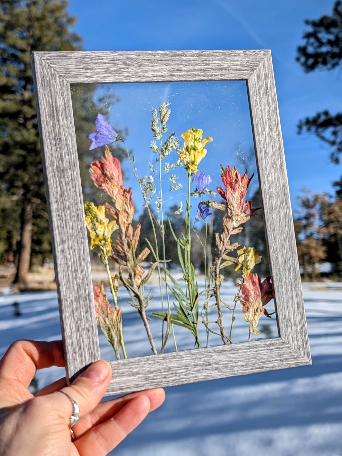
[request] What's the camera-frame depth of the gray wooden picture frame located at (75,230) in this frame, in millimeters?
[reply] Around 382 mm
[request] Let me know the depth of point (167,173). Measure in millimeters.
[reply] Around 414 mm
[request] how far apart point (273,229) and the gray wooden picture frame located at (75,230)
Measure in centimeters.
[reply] Around 13.0 cm
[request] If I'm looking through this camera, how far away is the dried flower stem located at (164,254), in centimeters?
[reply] Around 41.3 cm
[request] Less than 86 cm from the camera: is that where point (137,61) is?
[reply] Yes
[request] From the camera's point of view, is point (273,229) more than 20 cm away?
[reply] Yes
